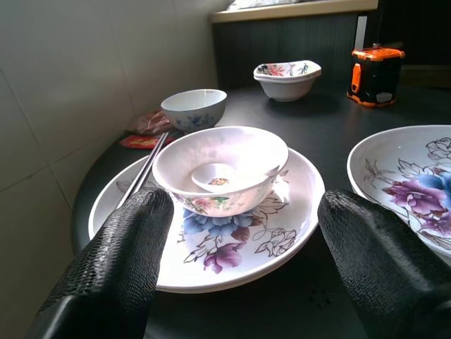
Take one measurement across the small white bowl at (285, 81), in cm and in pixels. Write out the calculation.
Real size ~ 10.0 cm
Edge pixels: (261, 84), (314, 79)
Apparent size = sqrt((314 - 261)**2 + (84 - 79)**2) = 53 px
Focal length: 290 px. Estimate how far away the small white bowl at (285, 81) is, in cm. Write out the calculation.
Distance = focal length * real size / apparent size = 290 * 10.0 / 53 = 54.7 cm
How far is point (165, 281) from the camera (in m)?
0.220
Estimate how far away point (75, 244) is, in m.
0.286
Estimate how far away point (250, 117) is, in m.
0.531
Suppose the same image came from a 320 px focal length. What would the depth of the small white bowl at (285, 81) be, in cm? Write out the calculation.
Distance = focal length * real size / apparent size = 320 * 10.0 / 53 = 60.4 cm
